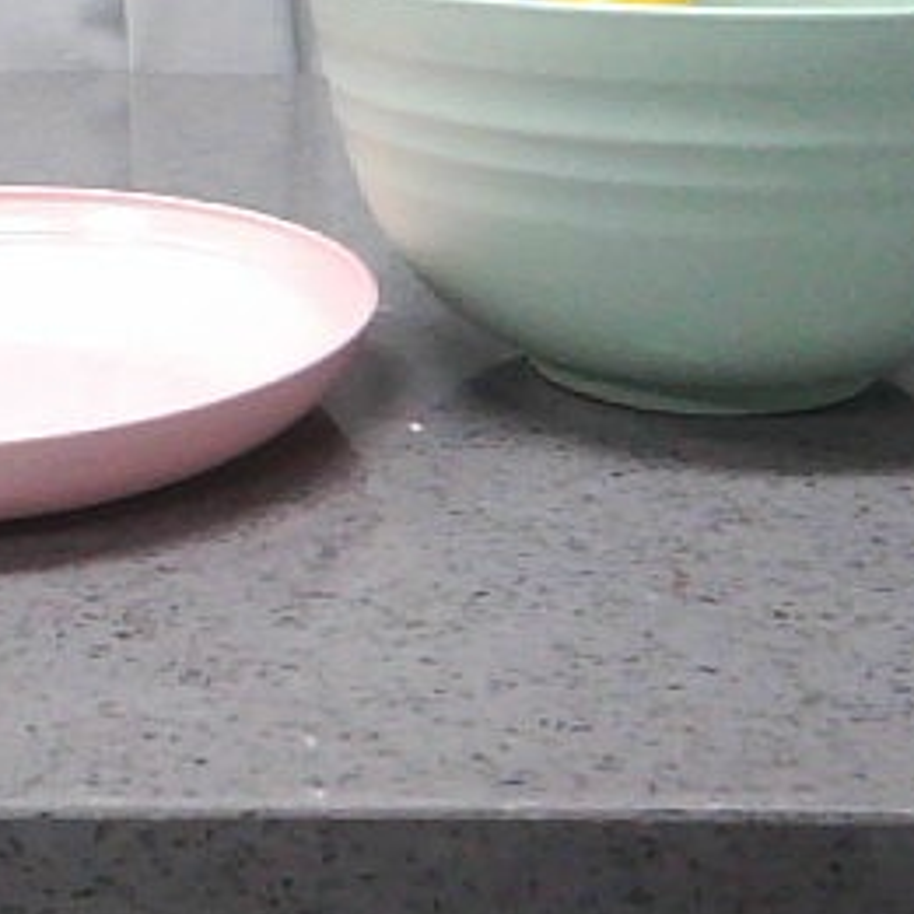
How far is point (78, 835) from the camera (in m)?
0.253
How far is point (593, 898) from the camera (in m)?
0.256
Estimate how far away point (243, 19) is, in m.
0.825
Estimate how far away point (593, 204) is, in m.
0.337
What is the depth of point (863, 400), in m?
0.406
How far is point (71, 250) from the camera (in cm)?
48.0
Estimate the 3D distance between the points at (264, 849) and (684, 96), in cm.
16.1
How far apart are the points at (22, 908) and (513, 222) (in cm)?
17.2
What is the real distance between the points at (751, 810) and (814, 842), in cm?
1.1
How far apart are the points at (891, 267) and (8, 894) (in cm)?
20.7
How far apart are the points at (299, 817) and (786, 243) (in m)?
0.156
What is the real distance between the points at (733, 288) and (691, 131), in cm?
3.4
